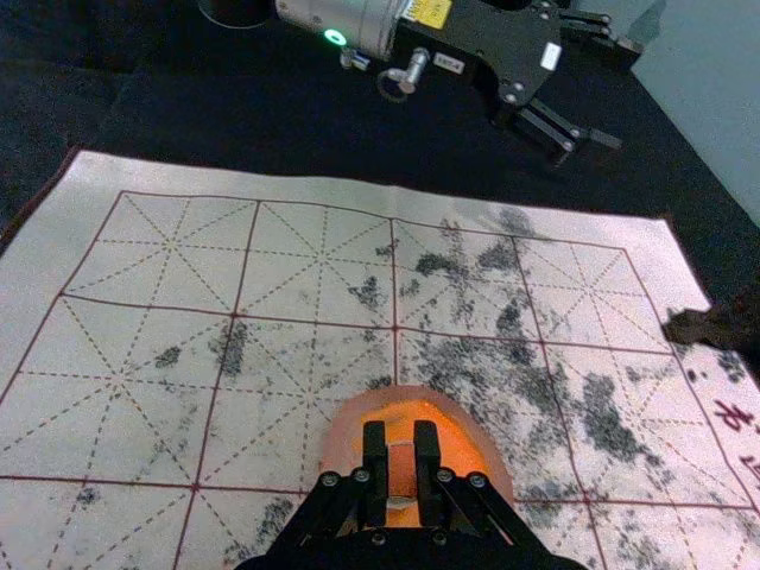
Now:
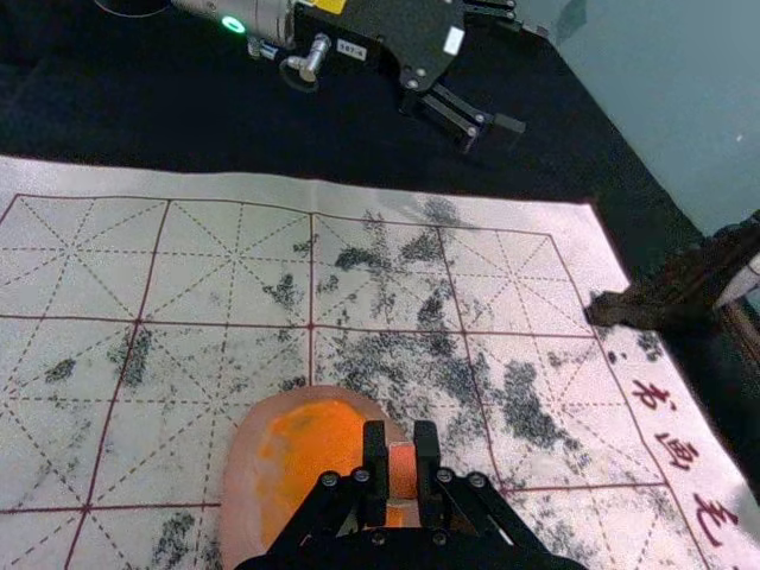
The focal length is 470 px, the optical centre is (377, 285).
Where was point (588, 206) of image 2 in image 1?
[664, 222]
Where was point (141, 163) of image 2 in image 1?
[232, 165]
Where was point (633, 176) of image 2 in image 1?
[709, 193]
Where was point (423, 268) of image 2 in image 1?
[500, 277]
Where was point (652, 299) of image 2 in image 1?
[737, 319]
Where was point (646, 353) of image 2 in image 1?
[728, 373]
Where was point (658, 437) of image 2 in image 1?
[743, 460]
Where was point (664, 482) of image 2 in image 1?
[752, 506]
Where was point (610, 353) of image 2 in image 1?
[690, 371]
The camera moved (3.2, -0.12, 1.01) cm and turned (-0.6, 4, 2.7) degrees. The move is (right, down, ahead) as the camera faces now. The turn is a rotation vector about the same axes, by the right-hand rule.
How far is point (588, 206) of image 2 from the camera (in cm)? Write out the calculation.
In image 1: (664, 222)
Lens distortion: small
With the camera's turn undone = (664, 222) rotated by (0.6, -4, -2.7) degrees = (618, 207)
Parallax in x = 618 − 588 = 30 px
Pixels from centre = 618 − 377 = 241 px
Depth = (focal length × move right − pixels from centre × move ahead) ÷ parallax = (470 × 3.2 − 241 × 1.01) ÷ 30 = (1504 − 243.41) ÷ 30 = 1260.59 ÷ 30 = 42.0 cm
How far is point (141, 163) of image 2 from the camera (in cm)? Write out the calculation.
In image 1: (232, 165)
Lens distortion: small
With the camera's turn undone = (232, 165) rotated by (0.6, -4, -2.7) degrees = (189, 165)
Parallax in x = 189 − 141 = 48 px
Pixels from centre = 189 − 377 = -188 px
Depth = (focal length × move right − pixels from centre × move ahead) ÷ parallax = (470 × 3.2 − (-188) × 1.01) ÷ 48 = (1504 − (-189.88)) ÷ 48 = 1693.88 ÷ 48 = 35.3 cm
